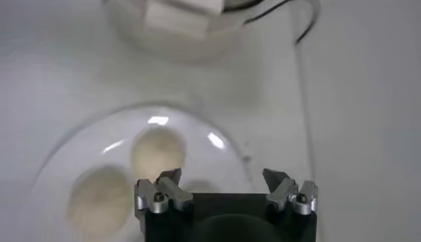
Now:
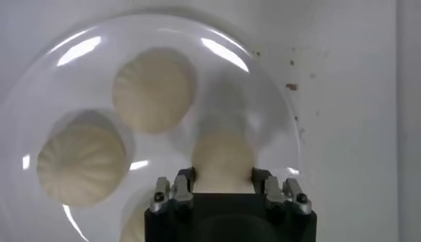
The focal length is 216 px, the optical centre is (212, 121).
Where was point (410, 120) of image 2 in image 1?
[356, 164]
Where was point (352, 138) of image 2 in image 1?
[317, 174]
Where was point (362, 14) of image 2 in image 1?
[322, 89]
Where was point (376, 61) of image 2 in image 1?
[332, 121]
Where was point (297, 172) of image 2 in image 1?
hidden
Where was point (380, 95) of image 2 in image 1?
[336, 145]
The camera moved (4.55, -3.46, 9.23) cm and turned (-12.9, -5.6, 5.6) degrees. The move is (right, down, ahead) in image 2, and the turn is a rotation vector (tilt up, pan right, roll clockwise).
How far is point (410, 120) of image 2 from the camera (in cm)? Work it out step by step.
Same point in image 1: (356, 164)
Lens distortion: small
With the camera's turn undone = (356, 164) rotated by (12.9, 5.6, -5.6) degrees = (388, 100)
Shift in x = 388 - 410 = -22 px
Pixels from centre = 388 - 212 = 176 px
Depth = (focal length × move right - pixels from centre × move ahead) / shift = (216 × 4.55 - 176 × 9.23) / (-22) = (982.8 - 1624.48) / (-22) = -641.68 / (-22) = 29.2 cm
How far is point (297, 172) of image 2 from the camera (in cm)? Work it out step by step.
Same point in image 1: hidden, so can't triangulate
Depth ≈ 27.9 cm
